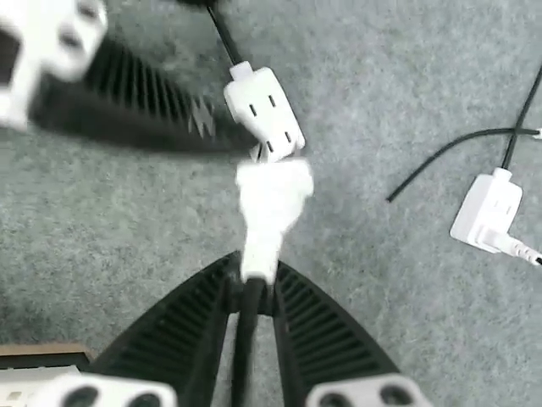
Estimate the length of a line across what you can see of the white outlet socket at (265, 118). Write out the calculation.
True size: about 5.5 cm
Endpoints: (238, 63), (284, 157)
Size in pixels = sqrt((284 - 238)^2 + (157 - 63)^2) = 105 px
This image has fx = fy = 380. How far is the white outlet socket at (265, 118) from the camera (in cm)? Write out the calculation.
Distance = focal length * true size / size in pixels = 380 * 5.5 / 105 = 19.9 cm
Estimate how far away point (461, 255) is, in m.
0.27
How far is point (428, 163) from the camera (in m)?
0.25
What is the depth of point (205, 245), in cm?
22.4
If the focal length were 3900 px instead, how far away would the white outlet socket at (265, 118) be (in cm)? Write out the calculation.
Distance = focal length * true size / size in pixels = 3900 * 5.5 / 105 = 204.3 cm
